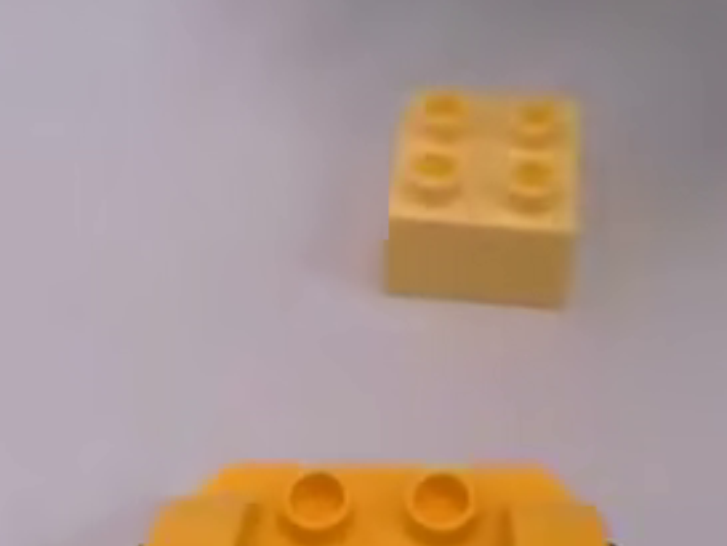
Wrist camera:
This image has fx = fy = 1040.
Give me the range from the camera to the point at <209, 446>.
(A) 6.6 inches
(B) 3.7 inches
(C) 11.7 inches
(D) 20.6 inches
A
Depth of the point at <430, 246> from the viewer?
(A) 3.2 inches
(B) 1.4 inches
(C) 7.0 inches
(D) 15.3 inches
C
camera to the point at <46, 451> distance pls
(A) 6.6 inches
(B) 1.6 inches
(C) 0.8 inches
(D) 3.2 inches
A
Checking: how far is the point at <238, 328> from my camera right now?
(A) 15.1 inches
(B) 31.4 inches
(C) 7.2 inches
C
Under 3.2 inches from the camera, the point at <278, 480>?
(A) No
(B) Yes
A
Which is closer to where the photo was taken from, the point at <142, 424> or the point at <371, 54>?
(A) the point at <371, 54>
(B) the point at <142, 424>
B
